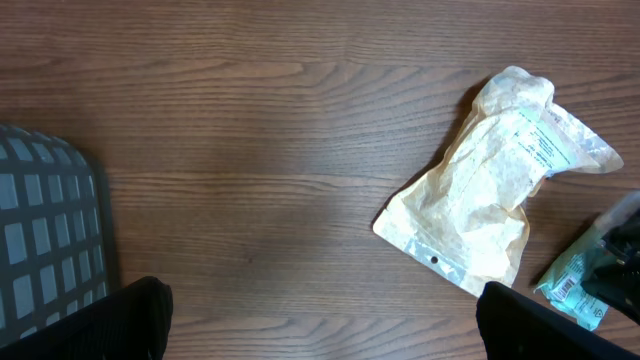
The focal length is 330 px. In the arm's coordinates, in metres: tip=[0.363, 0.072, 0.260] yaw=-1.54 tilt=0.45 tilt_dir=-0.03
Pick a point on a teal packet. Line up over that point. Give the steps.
Teal packet: pixel (585, 256)
Spot straight below the gripper: (313, 208)
Gap right in the picture ~ 0.292 m
Gap up in the picture ~ -0.046 m
Picture right, in the arm's axes = (cos(yaw), sin(yaw)) = (cos(-1.54), sin(-1.54)) = (0.031, -1.000)
Picture up, in the arm's axes = (-sin(yaw), cos(yaw)) = (1.000, 0.031)
Move = gap right * picture right + gap up * picture up = 0.292 * (0.031, -1.000) + (-0.046) * (1.000, 0.031) = (-0.037, -0.293) m
New position = tip + move = (0.363, 0.072) + (-0.037, -0.293) = (0.326, -0.221) m
Length of the move = sqrt((-0.037)**2 + (-0.293)**2) = 0.295 m
Lined up before the move (within 0.02 m)? 0.295 >= 0.02, so no
